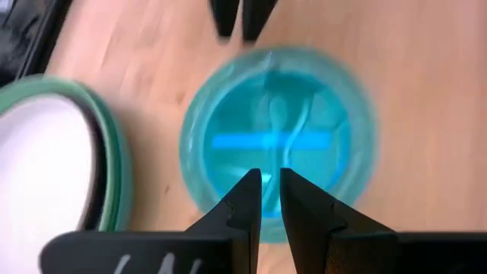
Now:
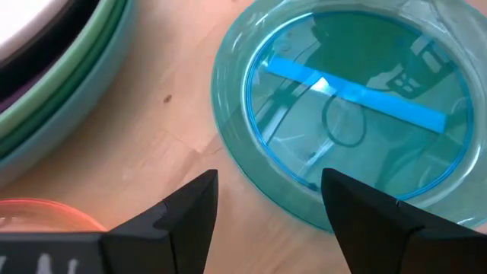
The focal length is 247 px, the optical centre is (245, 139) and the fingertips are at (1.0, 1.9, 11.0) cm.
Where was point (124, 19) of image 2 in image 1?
[122, 162]
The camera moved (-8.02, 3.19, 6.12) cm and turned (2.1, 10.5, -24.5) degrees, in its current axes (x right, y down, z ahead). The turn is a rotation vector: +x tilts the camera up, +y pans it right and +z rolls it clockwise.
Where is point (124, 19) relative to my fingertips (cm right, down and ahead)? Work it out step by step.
In image 1: (122, 162)
Lens distortion: small
Corrected for the turn = (122, 162) rotated by (-2.1, -10.5, 24.5) degrees = (60, 104)
Shift in y = 104 - 19 = 85 px
Pixels from centre = 104 - 139 = -35 px
Depth = (focal length * move down - pixels from centre * move ahead) / shift = (247 * 3.19 - (-35) * 6.12) / 85 = (787.93 - (-214.2)) / 85 = 1002.13 / 85 = 11.8 cm
Right of the camera = (x - centre x) * depth / focal length = (124 - 245) * 11.8 / 247 = -5.8 cm
Down from the camera = (y - centre y) * depth / focal length = (19 - 139) * 11.8 / 247 = -5.7 cm
Offset = (right, down, depth) - fingertips = (-5.8, -5.7, 11.8) - (1.0, 1.9, 11.0) = (-6.8, -7.6, 0.8) cm
Between the fingers? no
